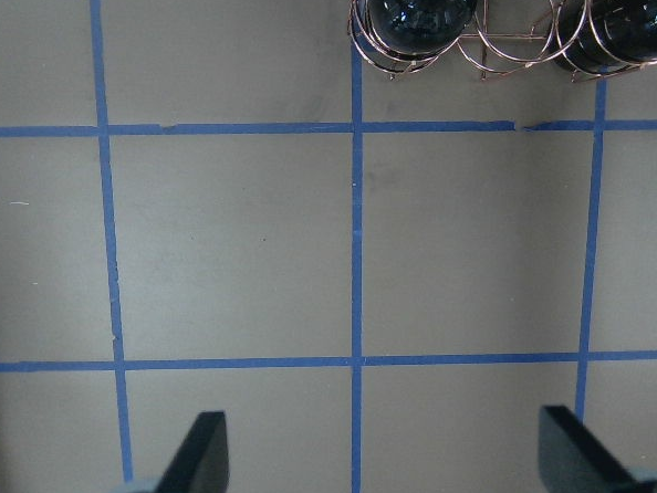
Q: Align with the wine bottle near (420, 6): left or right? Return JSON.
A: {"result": "right"}
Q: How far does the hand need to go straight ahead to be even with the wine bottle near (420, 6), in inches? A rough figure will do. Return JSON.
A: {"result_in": 6}
